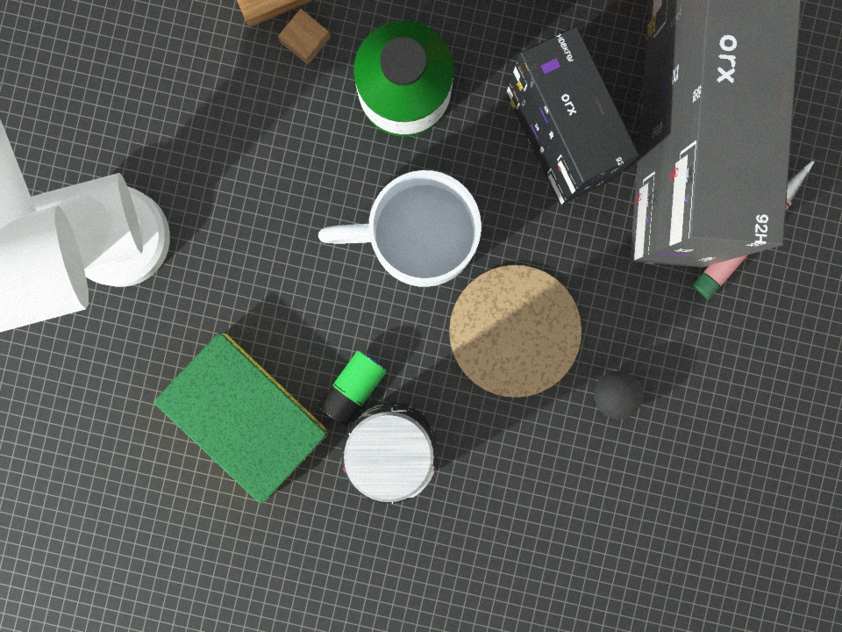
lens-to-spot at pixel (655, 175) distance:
1.19 m
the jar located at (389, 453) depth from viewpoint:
1.17 m
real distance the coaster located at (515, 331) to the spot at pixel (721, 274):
0.15 m
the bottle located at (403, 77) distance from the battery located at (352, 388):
0.24 m
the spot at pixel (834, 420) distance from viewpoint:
1.31 m
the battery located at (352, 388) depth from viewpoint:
1.28 m
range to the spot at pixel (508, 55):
1.31 m
